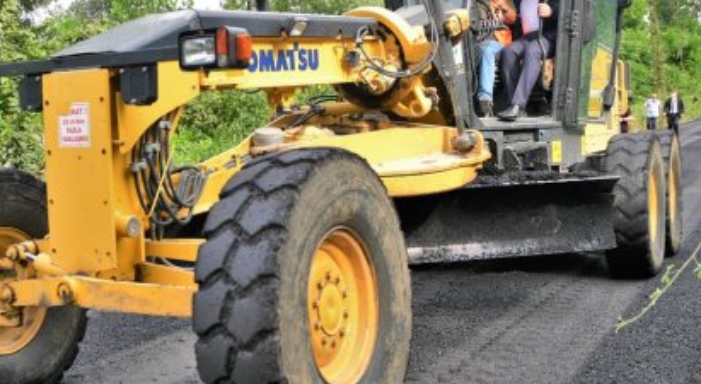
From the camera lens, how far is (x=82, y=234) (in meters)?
3.78

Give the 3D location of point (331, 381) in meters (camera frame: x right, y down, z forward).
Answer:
(-0.07, 0.69, 3.49)

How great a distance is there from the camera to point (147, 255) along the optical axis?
3.97m

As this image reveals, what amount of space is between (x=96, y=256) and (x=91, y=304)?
7.8 inches

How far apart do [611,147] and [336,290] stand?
13.7 feet

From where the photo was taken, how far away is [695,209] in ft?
37.7

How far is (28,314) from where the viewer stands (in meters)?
4.18

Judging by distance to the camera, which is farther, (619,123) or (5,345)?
(619,123)

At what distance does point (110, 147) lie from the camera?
370cm

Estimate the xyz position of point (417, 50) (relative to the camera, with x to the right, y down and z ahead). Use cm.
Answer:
(36, -78, 534)

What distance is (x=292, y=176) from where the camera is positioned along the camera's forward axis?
3368 millimetres

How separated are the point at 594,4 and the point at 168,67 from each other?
4.84 m

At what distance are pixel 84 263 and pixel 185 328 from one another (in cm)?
197

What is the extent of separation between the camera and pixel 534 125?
6.75 m

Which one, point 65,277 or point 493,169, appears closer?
point 65,277

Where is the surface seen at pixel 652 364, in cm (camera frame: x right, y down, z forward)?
(146, 84, 483)

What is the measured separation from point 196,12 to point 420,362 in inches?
83.4

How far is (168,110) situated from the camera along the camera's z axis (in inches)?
146

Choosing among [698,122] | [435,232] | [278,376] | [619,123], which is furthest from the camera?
[698,122]

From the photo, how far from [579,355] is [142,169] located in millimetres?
2476

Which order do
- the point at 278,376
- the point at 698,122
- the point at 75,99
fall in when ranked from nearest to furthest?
the point at 278,376 < the point at 75,99 < the point at 698,122

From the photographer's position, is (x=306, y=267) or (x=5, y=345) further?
(x=5, y=345)

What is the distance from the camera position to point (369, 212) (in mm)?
3740
